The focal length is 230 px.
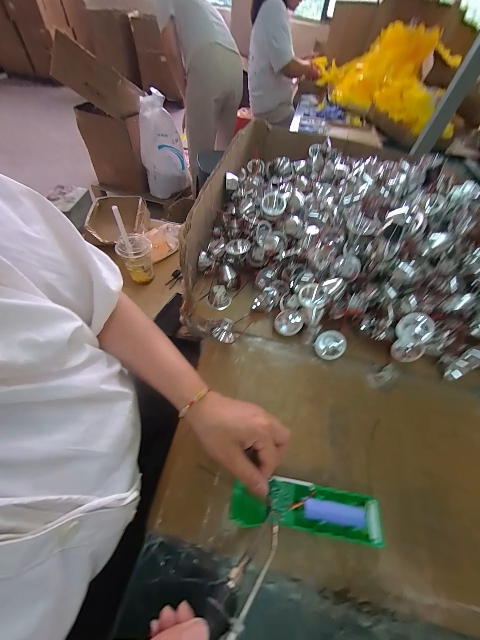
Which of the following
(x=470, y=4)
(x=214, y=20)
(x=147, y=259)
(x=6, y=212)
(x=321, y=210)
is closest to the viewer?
(x=6, y=212)

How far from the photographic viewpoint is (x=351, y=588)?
225 mm

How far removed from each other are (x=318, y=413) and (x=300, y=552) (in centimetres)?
14.6

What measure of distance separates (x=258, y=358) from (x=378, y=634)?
295 millimetres

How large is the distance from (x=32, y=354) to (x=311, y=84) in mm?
1552

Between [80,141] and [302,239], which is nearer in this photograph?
[302,239]

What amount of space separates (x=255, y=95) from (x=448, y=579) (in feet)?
5.46

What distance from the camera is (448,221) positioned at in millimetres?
365

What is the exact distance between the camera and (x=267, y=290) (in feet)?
1.31

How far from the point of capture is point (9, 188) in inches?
7.04

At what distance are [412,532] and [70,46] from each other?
153.4 cm

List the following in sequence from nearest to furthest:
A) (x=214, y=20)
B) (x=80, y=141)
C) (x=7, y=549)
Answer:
(x=7, y=549) → (x=214, y=20) → (x=80, y=141)

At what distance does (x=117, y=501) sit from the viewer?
0.639 feet

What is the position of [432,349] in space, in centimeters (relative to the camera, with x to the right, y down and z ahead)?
(29.7, 4.5, 35.5)

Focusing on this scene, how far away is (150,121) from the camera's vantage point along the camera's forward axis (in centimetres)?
106.6

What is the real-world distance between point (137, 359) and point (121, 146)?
4.536ft

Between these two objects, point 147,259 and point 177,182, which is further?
point 177,182

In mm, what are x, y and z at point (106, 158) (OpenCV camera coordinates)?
(-731, -884, 1258)

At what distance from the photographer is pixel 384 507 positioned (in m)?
0.26

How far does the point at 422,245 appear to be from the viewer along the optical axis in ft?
1.15

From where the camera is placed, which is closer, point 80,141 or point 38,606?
point 38,606

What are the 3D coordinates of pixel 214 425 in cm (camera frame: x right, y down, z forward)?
(-2.6, 10.7, 23.4)

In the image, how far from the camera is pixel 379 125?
0.89m
